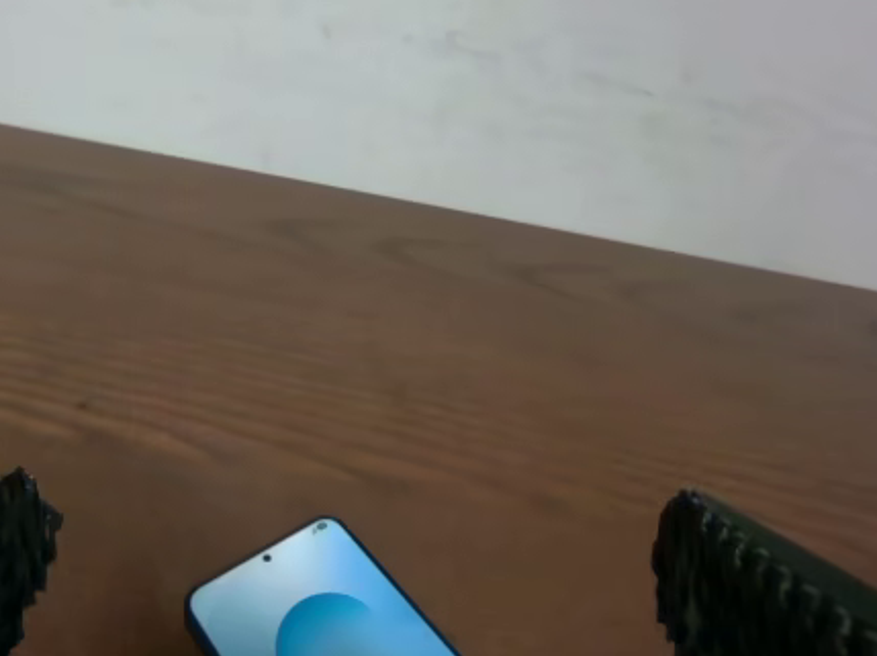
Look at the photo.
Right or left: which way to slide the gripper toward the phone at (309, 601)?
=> That's left.
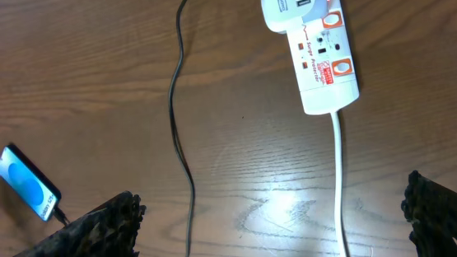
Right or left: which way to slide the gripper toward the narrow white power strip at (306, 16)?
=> That's right.
